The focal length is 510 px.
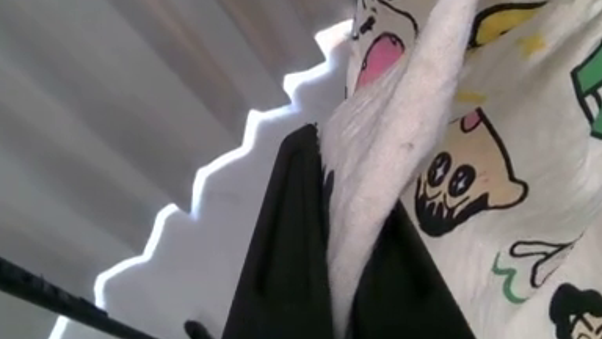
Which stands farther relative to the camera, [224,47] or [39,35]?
[224,47]

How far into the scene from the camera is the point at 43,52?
110.2 cm

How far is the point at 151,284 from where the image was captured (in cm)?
140.6

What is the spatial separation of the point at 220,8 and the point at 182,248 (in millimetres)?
670

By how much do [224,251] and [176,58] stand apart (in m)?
0.531

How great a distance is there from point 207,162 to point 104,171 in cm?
32.7

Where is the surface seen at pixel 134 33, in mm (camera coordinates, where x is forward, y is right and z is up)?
(1221, -408, 332)

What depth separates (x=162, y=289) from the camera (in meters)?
1.385

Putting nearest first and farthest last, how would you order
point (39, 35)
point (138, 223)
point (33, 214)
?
point (39, 35), point (33, 214), point (138, 223)

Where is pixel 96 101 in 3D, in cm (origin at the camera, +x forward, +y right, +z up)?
(124.1, -50.9, 16.9)

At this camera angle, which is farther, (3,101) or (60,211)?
(60,211)

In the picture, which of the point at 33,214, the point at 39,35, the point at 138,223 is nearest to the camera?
the point at 39,35

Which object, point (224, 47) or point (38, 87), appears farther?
point (224, 47)

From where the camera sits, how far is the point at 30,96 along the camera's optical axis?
44.50 inches

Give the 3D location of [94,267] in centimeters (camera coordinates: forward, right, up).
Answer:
(146.8, -60.3, -28.7)

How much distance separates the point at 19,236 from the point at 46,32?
1.759 ft

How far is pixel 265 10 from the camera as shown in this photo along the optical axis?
57.03 inches

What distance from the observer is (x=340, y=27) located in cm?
165.6

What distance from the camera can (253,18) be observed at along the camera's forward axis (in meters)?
1.437

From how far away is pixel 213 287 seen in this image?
1324mm

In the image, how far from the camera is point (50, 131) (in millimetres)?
1200

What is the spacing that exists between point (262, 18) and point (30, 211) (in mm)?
816

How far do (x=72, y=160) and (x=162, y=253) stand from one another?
0.368 meters
